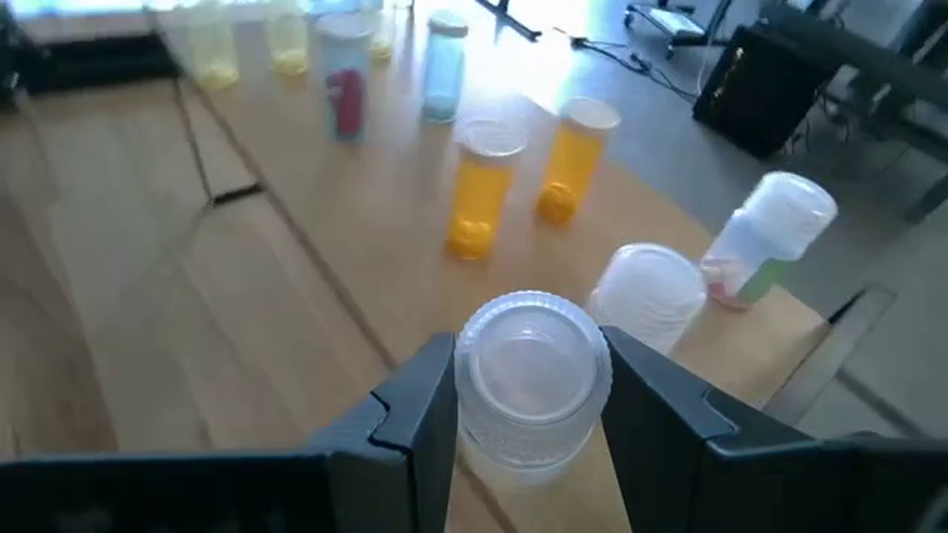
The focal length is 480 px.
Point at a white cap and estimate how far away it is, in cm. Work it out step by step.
Location: (446, 22)
Opposite edges: (428, 22), (465, 22)
Size in pixels = 465 - 428 = 37 px
True size ≈ 2.0 cm
Distance = focal length × true size / size in pixels = 480 × 2.0 / 37 = 25.9 cm
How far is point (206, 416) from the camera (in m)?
0.30
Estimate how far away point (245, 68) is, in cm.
30.2
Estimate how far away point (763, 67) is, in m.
2.18
